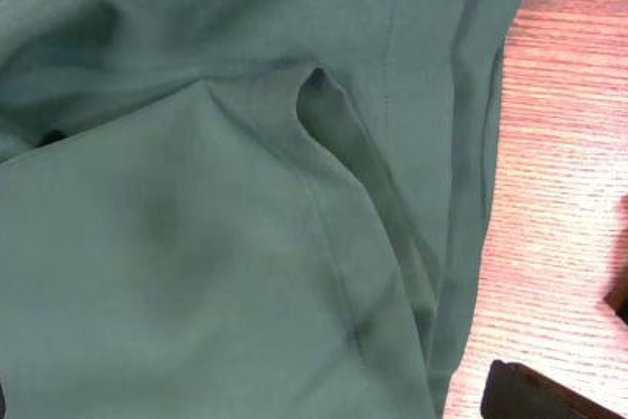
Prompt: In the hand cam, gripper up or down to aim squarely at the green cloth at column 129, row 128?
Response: Up.

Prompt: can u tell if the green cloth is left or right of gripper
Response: Left.

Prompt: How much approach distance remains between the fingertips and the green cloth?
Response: 103 millimeters.

